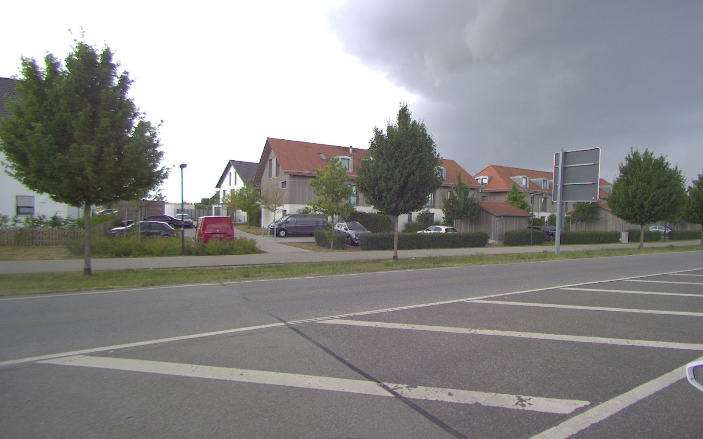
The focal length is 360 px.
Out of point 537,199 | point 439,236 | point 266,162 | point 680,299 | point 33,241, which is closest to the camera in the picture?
point 680,299

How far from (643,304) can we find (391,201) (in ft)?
33.2

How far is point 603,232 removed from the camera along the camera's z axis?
120 feet

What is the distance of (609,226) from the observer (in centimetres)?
4137

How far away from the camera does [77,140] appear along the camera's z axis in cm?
1000

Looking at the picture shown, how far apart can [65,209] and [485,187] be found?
50.8 m

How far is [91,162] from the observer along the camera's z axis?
402 inches

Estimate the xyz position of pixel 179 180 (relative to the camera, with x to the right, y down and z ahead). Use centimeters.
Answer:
(-822, -186, 1699)

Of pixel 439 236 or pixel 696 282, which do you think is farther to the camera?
pixel 439 236

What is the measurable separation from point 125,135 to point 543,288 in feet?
39.6

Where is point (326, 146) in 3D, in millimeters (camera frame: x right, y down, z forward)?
(-3358, -8680, 42984)

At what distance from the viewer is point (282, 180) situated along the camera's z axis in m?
38.7

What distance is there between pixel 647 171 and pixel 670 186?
1.79 m

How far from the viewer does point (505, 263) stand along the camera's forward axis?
12602 mm

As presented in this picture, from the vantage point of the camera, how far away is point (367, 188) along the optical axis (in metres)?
16.8

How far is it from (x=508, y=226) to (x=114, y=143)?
27772 millimetres

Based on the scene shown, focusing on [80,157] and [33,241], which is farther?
[33,241]

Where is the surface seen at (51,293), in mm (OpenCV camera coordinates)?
(-5650, 1275, 6726)

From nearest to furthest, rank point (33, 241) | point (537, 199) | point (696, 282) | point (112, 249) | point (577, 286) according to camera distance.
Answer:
point (577, 286), point (696, 282), point (112, 249), point (33, 241), point (537, 199)

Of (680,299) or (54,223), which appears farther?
(54,223)

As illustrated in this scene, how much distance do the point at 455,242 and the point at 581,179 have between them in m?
9.17

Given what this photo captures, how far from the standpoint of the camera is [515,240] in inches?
1184

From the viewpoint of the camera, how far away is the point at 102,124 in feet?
31.7
